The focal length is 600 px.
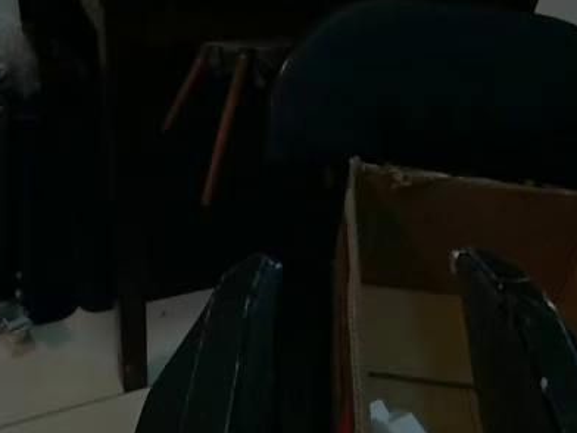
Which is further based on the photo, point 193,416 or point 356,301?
point 356,301

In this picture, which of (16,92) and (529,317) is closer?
(529,317)

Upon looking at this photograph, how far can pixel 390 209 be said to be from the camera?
636mm

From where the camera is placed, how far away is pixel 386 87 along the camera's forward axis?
0.597m

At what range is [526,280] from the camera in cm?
8.9

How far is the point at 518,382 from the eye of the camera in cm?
8.1

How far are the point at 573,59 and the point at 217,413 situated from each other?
25.56 inches

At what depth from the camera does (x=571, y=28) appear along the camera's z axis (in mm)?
612

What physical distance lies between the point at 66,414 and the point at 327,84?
68.6cm

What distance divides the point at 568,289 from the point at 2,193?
0.967 metres

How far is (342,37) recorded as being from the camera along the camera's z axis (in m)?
0.581

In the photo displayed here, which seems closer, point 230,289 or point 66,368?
point 230,289

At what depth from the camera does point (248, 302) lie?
88 mm

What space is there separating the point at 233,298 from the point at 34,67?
159.0 cm

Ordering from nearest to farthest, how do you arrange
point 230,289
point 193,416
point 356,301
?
point 193,416 → point 230,289 → point 356,301

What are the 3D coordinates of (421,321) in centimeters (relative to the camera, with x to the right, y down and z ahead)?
(14.8, 11.6, 67.1)

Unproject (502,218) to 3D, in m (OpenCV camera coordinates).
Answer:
(0.230, 0.002, 0.639)

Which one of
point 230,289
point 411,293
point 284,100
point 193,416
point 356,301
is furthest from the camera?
point 411,293

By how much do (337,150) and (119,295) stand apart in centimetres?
42.1

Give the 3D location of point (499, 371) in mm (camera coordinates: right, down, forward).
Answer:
(30, 22, 86)

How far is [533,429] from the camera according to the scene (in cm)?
7.7

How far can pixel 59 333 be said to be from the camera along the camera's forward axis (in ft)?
3.506

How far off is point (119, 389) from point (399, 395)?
1.854ft
